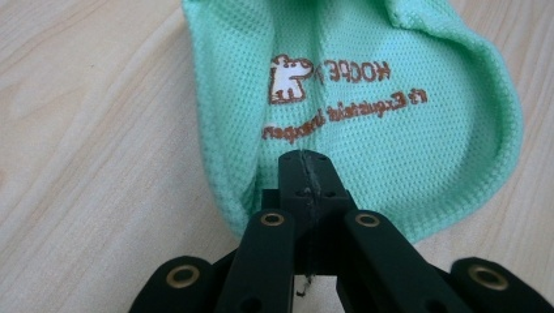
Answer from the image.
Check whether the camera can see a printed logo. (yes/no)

Yes.

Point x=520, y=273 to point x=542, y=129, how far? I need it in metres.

0.071

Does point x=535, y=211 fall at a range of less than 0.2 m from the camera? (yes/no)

Yes.

